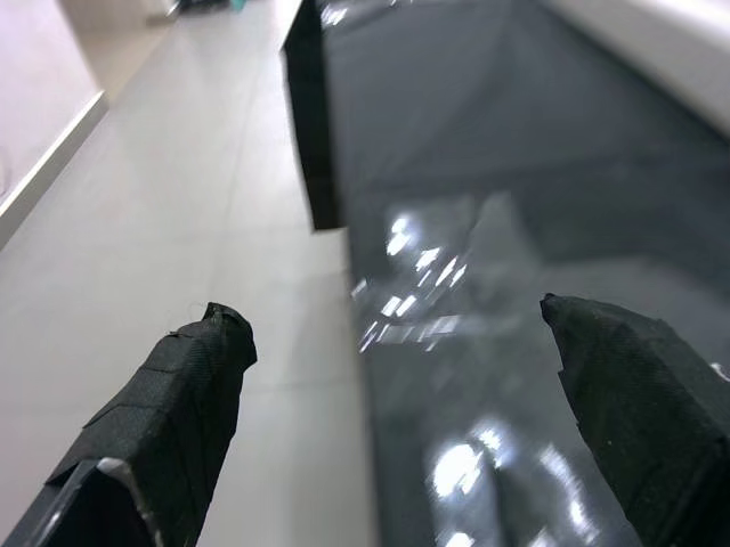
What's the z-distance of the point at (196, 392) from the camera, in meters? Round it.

0.08 m

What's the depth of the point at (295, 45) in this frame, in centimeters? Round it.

71 cm

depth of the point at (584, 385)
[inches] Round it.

3 in

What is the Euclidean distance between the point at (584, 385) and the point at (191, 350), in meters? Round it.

0.07 m

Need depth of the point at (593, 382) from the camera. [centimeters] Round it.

9 cm

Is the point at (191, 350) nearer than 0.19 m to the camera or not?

Yes

